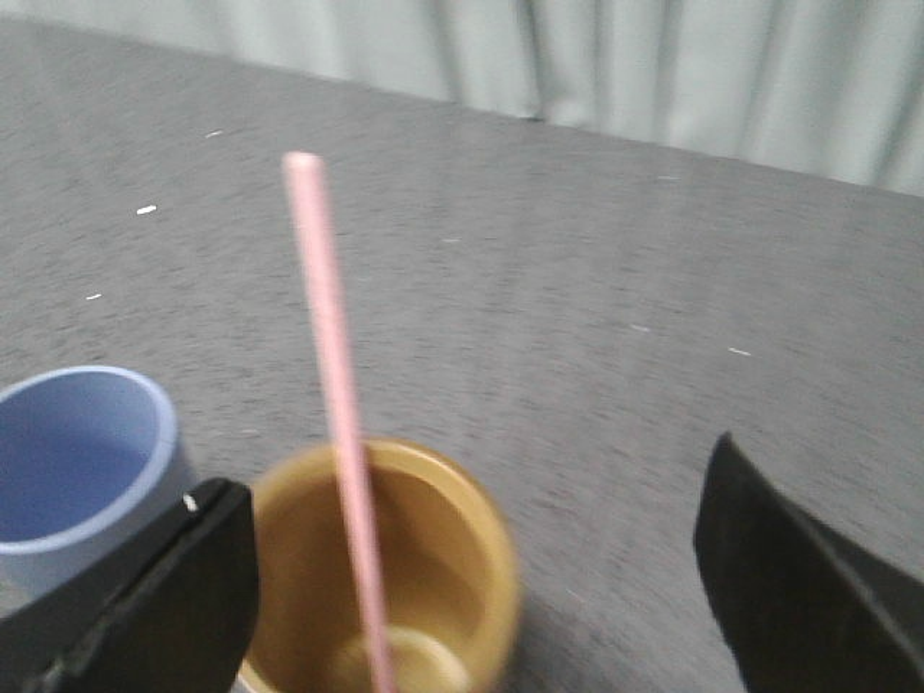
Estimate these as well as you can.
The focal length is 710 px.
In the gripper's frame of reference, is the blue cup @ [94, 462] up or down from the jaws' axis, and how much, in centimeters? 9 centimeters down.
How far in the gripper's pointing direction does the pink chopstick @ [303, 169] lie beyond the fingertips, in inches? 4 inches.
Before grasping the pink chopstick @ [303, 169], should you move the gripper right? No.
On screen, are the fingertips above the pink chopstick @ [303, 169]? No.
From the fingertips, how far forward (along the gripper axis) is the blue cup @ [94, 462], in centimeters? 16 centimeters.
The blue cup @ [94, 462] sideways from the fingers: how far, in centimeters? 16 centimeters left.
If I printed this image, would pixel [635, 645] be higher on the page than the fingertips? No.
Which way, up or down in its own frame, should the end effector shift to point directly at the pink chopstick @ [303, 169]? Up.
